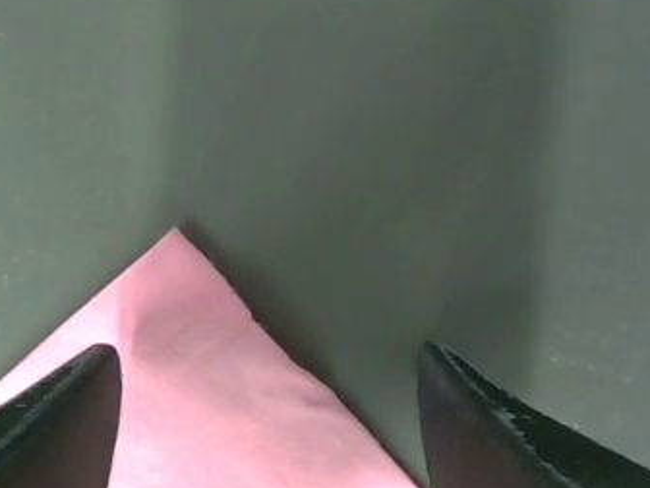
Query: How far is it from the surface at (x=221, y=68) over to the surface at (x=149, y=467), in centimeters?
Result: 9
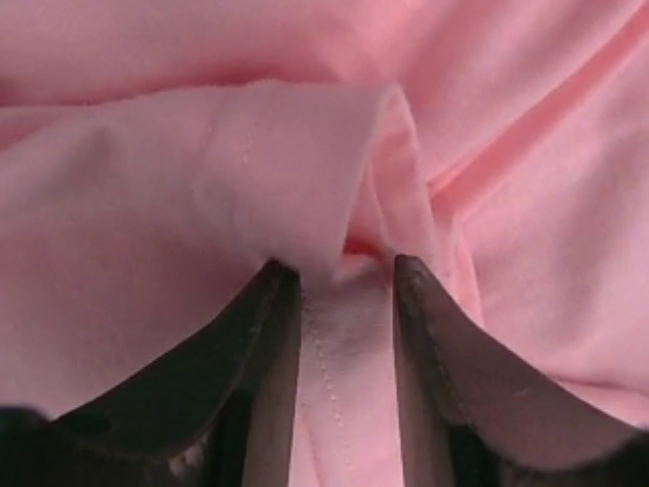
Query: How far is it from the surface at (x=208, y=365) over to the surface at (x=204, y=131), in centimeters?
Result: 5
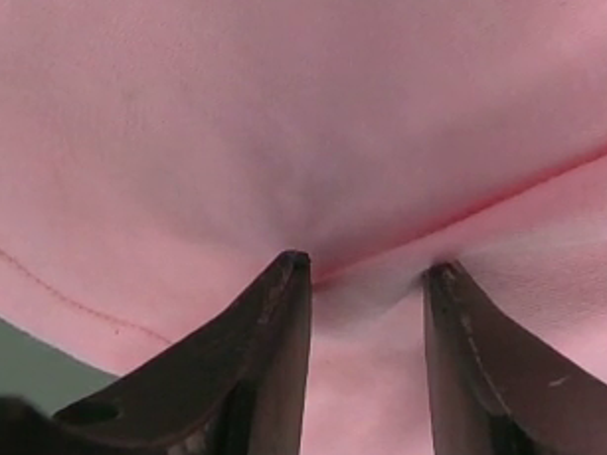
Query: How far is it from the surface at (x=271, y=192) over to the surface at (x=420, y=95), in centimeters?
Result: 4
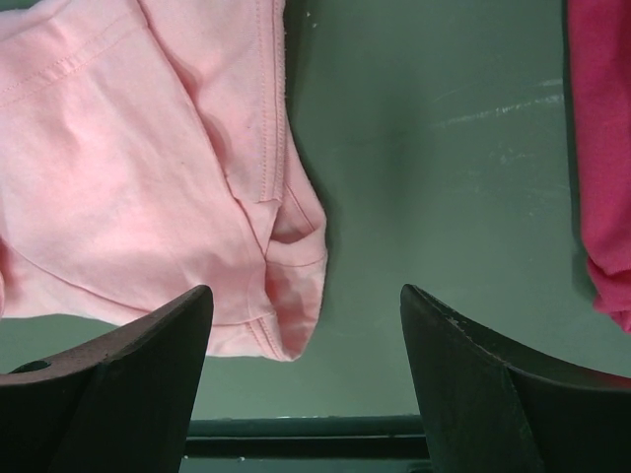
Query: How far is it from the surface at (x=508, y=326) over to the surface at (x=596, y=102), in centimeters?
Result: 12
